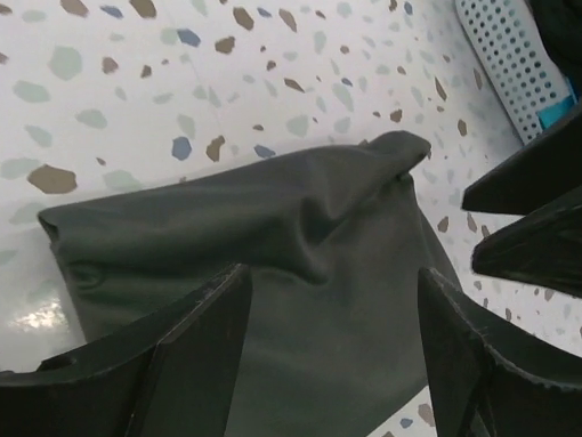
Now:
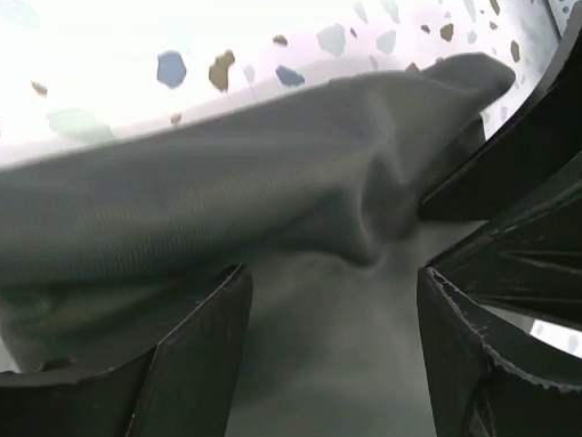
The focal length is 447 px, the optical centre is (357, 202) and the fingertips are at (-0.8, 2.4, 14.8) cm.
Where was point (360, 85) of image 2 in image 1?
[308, 152]
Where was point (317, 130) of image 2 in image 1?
[269, 183]
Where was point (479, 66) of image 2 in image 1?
[399, 140]
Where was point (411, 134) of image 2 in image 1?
[337, 185]
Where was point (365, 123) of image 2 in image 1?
[302, 178]
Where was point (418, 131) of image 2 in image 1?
[346, 184]
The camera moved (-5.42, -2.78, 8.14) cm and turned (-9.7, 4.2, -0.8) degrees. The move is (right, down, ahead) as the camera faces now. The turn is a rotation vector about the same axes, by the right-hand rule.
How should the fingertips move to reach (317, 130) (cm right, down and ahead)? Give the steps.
In image 1: (269, 183)
Lens distortion: small
Corrected for the turn = (269, 183) rotated by (9.7, -4.2, 0.8) degrees = (233, 103)
Shift in x = 233 - 317 = -84 px
Pixels from centre = 233 - 357 = -124 px
Depth = (focal length * move right - pixels from centre * move ahead) / shift = (447 * (-5.42) - (-124) * 8.14) / (-84) = (-2422.74 - (-1009.36)) / (-84) = -1413.38 / (-84) = 16.8 cm
Right of the camera = (x - centre x) * depth / focal length = (317 - 357) * 16.8 / 447 = -1.5 cm
Down from the camera = (y - centre y) * depth / focal length = (130 - 202) * 16.8 / 447 = -2.7 cm
Offset = (right, down, depth) - fingertips = (-1.5, -2.7, 16.8) - (-0.8, 2.4, 14.8) = (-0.7, -5.1, 2.0) cm
If I closed now, would that point be between the fingertips? no
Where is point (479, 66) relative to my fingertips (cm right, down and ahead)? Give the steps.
In image 1: (399, 140)
Lens distortion: small
Corrected for the turn = (399, 140) rotated by (9.7, -4.2, 0.8) degrees = (368, 61)
Shift in x = 368 - 479 = -111 px
Pixels from centre = 368 - 357 = 11 px
Depth = (focal length * move right - pixels from centre * move ahead) / shift = (447 * (-5.42) - 11 * 8.14) / (-111) = (-2422.74 - 89.54) / (-111) = -2512.28 / (-111) = 22.6 cm
Right of the camera = (x - centre x) * depth / focal length = (479 - 357) * 22.6 / 447 = 6.2 cm
Down from the camera = (y - centre y) * depth / focal length = (66 - 202) * 22.6 / 447 = -6.9 cm
Offset = (right, down, depth) - fingertips = (6.2, -6.9, 22.6) - (-0.8, 2.4, 14.8) = (7.0, -9.3, 7.8) cm
If I closed now, would that point be between the fingertips? no
